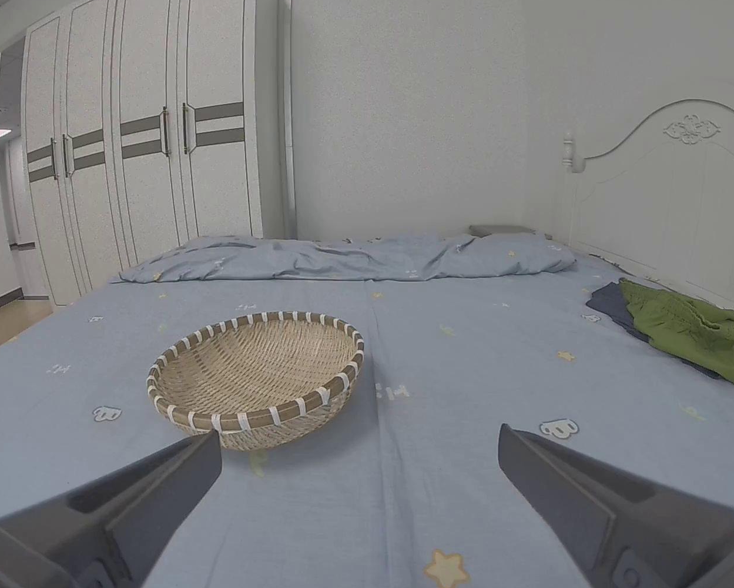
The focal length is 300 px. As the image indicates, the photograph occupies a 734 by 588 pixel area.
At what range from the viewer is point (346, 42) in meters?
1.51

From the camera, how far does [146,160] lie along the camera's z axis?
1201 mm

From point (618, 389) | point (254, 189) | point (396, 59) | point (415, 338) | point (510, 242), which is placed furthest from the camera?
point (396, 59)

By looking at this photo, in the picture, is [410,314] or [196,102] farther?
[196,102]

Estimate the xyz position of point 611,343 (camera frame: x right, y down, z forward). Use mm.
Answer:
(497, 103, 517)

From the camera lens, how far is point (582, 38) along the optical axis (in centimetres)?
101.2

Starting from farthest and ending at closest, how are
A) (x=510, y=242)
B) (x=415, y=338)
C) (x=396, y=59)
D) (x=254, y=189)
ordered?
(x=396, y=59), (x=254, y=189), (x=510, y=242), (x=415, y=338)

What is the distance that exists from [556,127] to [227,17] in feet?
5.85

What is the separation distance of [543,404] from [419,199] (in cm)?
168.2

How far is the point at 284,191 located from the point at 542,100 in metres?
1.70

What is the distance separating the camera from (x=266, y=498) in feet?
0.84

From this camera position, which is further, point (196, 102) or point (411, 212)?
point (411, 212)

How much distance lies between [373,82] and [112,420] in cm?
198.9

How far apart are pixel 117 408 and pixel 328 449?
1.042 ft

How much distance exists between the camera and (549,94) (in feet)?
4.62

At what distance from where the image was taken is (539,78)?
4.813 feet

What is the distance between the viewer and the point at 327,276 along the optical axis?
35.78 inches

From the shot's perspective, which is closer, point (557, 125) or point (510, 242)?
point (510, 242)

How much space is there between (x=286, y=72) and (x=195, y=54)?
24.06 inches

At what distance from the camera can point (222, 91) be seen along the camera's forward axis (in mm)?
1134

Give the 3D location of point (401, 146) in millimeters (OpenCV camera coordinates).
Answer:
(214, -913, 1761)

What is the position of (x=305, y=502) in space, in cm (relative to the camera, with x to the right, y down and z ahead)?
(-5.8, 20.1, 25.7)

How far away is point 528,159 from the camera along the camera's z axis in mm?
1784
